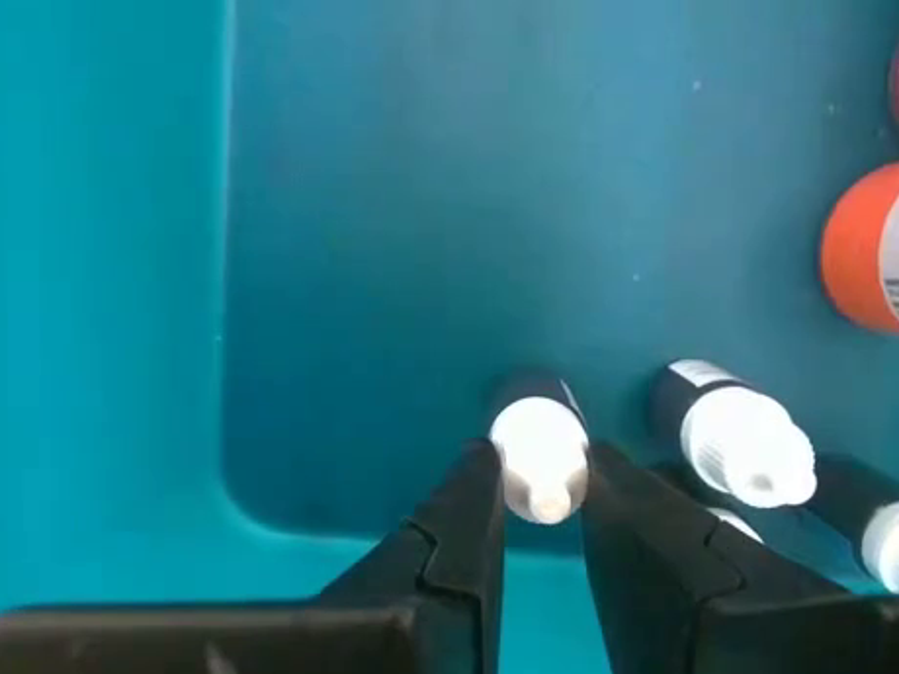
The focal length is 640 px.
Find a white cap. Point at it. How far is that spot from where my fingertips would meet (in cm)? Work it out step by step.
Where the fingertips would meet: at (540, 462), depth: about 10.9 cm
White cap: at (534, 456), depth: about 9.7 cm
Ahead = object depth - fingertip depth = 9.7 - 10.9 = -1.2 cm
Right of the fingertips: about -0.2 cm
Down from the fingertips: about -0.3 cm
Total distance = sqrt(ahead^2 + right^2 + down^2) = sqrt((-1.2)^2 + (-0.2)^2 + (-0.3)^2) = 1.3 cm
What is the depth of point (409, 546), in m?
0.069
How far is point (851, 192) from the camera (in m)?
0.122
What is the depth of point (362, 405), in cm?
13.7
